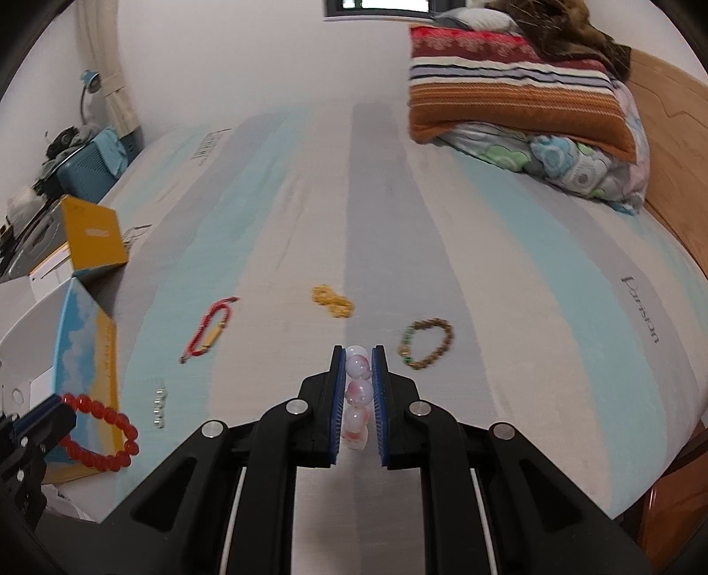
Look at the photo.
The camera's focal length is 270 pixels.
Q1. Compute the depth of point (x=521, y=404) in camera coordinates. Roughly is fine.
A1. Roughly 23 cm.

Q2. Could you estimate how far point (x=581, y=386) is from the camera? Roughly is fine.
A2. Its depth is about 23 cm.

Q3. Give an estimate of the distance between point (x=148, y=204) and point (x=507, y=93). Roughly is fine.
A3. Close to 101 cm.

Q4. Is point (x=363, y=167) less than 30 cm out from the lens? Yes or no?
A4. no

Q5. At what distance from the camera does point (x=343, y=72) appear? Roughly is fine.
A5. Somewhere near 82 cm.

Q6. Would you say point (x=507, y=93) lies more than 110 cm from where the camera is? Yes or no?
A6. no

